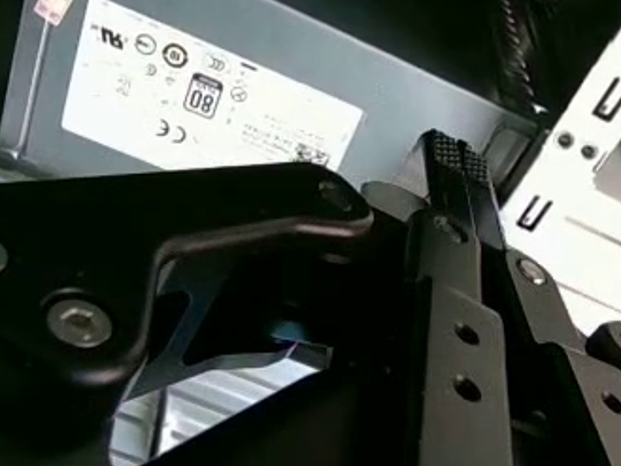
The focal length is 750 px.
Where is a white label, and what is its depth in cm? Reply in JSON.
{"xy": [157, 93], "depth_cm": 20.7}
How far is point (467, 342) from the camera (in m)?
0.093
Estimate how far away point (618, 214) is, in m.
0.407
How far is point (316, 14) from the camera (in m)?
0.198
